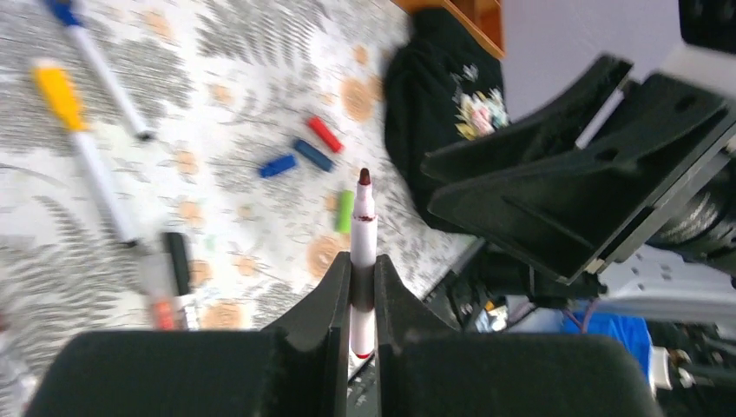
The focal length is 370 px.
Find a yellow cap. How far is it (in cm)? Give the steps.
Location: (49, 74)
Endpoints: (42, 59), (78, 130)
Size in the image = √((78 - 42)² + (130 - 59)²) = 80 px
Real size ≈ 4.1 cm
Distance = focal length · real size / size in the image = 370 · 4.1 / 80 = 19.0 cm
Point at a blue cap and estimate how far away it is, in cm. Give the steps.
Location: (282, 164)
Endpoints: (259, 174), (295, 158)
Size in the image = √((295 - 259)² + (174 - 158)²) = 39 px
Real size ≈ 3.3 cm
Distance = focal length · real size / size in the image = 370 · 3.3 / 39 = 31.3 cm
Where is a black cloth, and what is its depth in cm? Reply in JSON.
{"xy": [443, 69], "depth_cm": 45.7}
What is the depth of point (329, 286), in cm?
10.3
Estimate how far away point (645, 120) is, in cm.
16.1
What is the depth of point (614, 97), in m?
0.207
